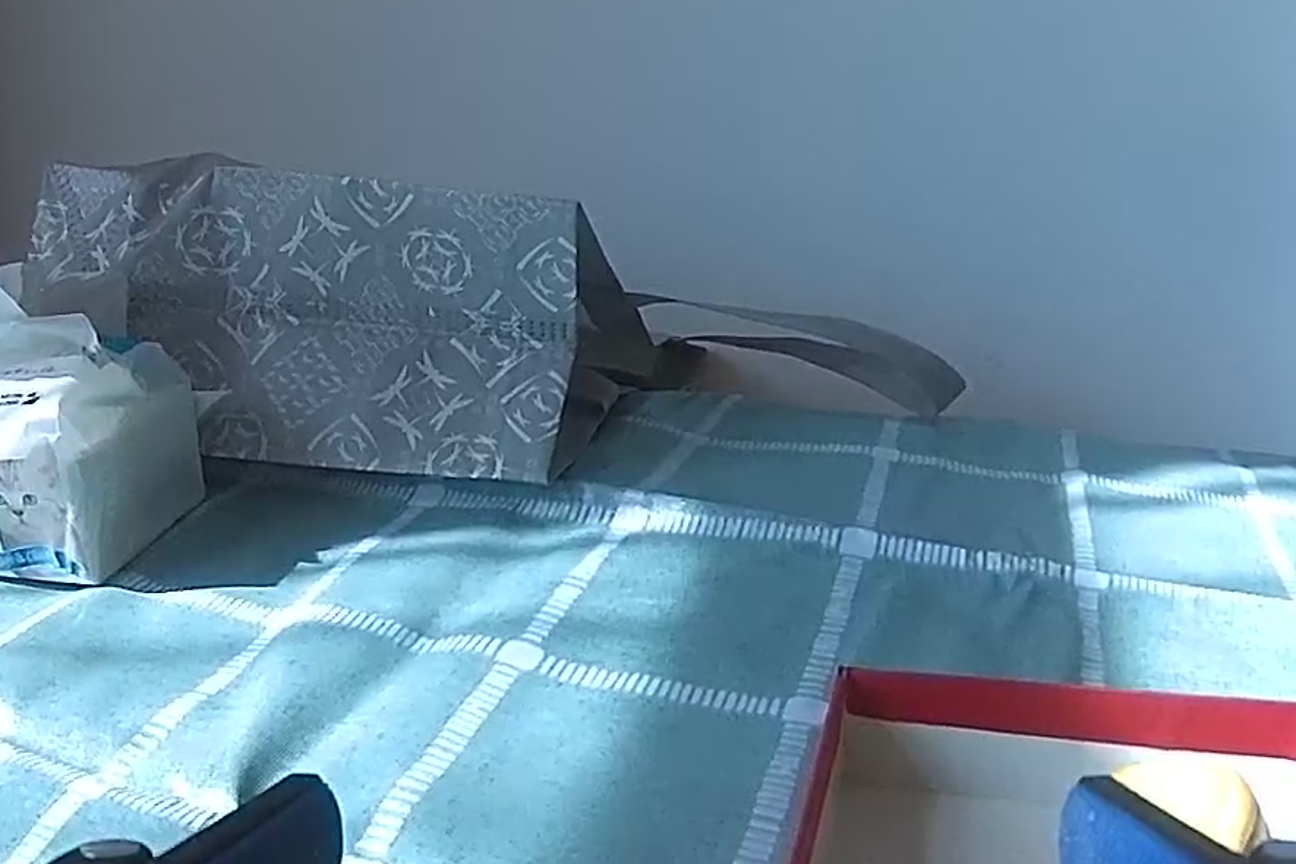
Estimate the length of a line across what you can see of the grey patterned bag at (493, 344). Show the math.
True size ≈ 11.3 cm
Opposite edges: (477, 476), (512, 197)
Size in the image = √((512 - 477)² + (476 - 197)²) = 281 px
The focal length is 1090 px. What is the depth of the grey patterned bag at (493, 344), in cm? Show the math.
Distance from the camera = focal length · true size / size in the image = 1090 · 11.3 / 281 = 43.8 cm
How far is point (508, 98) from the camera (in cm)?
69.7
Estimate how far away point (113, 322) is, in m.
0.427
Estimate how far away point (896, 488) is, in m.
0.468
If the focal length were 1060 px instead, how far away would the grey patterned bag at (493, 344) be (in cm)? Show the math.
Distance from the camera = focal length · true size / size in the image = 1060 · 11.3 / 281 = 42.6 cm
